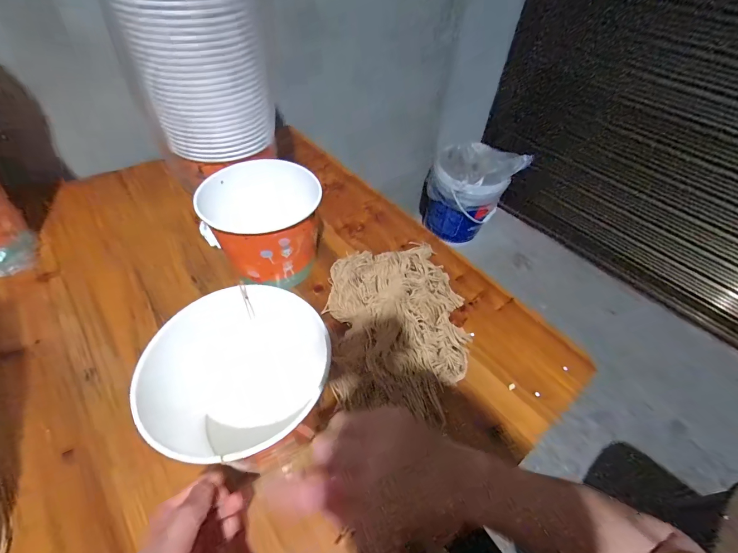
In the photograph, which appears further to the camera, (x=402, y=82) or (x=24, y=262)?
(x=402, y=82)

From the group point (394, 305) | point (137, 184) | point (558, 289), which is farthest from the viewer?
point (558, 289)

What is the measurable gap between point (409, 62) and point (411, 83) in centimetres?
7.3

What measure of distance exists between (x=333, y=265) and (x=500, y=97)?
1338 millimetres

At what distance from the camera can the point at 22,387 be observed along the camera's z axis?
15.61 inches

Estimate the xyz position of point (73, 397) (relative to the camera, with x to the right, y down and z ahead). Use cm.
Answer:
(-35.0, 14.4, 39.5)

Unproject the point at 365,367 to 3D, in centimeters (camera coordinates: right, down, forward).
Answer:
(-0.4, 10.8, 39.6)

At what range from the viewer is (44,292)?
490 mm

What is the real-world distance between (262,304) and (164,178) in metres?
0.516

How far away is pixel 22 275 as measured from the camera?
0.508m

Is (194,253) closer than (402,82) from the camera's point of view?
Yes

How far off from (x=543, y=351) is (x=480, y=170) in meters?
1.147

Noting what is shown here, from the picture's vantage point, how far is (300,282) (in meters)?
0.523

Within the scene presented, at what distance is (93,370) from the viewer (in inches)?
16.51

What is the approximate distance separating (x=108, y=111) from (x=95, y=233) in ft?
0.862

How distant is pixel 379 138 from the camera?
1.579 metres

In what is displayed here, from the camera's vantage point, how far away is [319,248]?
1.909ft

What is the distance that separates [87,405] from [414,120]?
4.728 feet

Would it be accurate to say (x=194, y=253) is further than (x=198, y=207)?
Yes

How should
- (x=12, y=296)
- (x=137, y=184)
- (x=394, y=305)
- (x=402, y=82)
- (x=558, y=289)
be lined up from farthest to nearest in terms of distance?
(x=558, y=289), (x=402, y=82), (x=137, y=184), (x=12, y=296), (x=394, y=305)

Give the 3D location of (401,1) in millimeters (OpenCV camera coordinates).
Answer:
(115, -987, 1197)

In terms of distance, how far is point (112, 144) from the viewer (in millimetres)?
680

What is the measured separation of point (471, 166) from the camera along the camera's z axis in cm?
145.2
